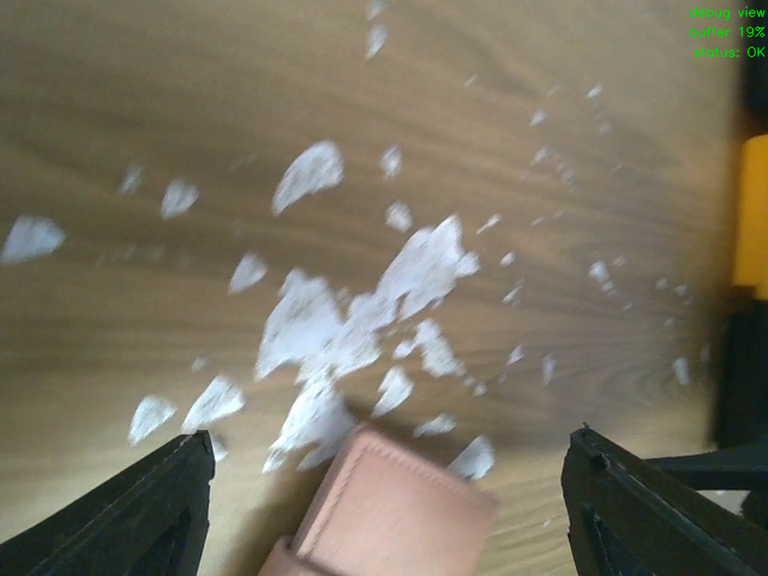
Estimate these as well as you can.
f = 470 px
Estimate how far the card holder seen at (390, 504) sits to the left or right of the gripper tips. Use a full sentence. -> The lateral offset of the card holder seen at (390, 504) from the gripper fingertips is 0.2 centimeters to the right.
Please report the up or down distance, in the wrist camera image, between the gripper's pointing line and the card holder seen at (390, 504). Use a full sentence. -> The vertical component of the card holder seen at (390, 504)'s offset from the gripper axis, in the wrist image, is 5.4 centimeters down.
